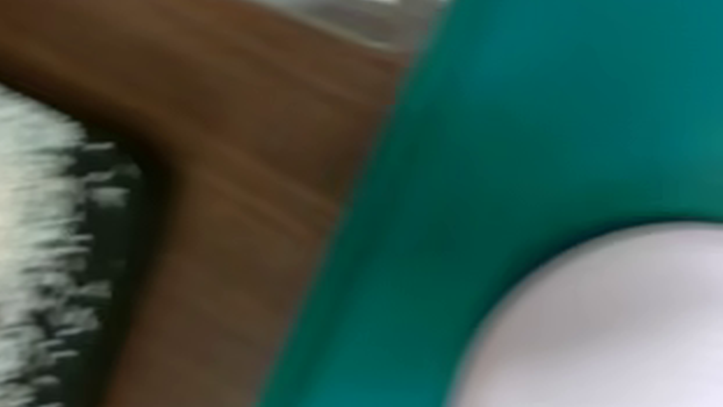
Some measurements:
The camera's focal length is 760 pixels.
Query: Estimate how far from the lens the spot at pixel x=389, y=187 is. Tell me briefly.
Result: It's about 0.318 meters away.
Query: Find the depth of the spot at pixel x=301, y=19. Tell me briefly.
Result: Roughly 0.323 meters from the viewpoint.
Query: distance the spot at pixel x=370, y=52 and the spot at pixel x=389, y=187
Tell me briefly.
Result: Best guess: 0.056 meters.
Query: Estimate, in the real 3D scene, the distance from the spot at pixel x=315, y=250 to the spot at pixel x=184, y=117. Tell me briefly.
Result: 0.079 meters or so.
Query: What distance is the spot at pixel x=370, y=52 from the camera at? Tell me briefly.
Result: The spot at pixel x=370, y=52 sits about 0.317 meters away.
Query: How far back from the lens is the spot at pixel x=503, y=226? Tell me briefly.
Result: 0.306 meters, roughly.
